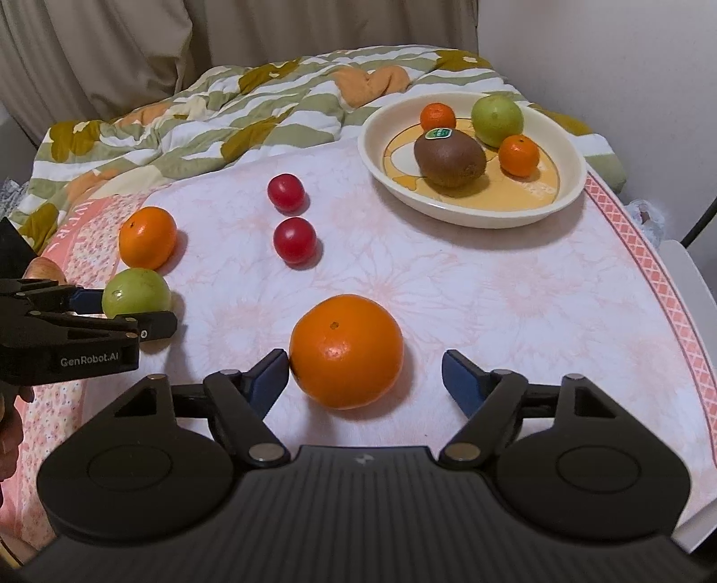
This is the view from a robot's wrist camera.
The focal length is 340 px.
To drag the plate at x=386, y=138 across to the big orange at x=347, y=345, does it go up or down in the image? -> down
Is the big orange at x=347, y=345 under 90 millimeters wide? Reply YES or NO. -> YES
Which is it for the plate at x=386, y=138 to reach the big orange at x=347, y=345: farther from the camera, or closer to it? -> closer
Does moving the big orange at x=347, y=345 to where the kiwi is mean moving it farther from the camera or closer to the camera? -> farther
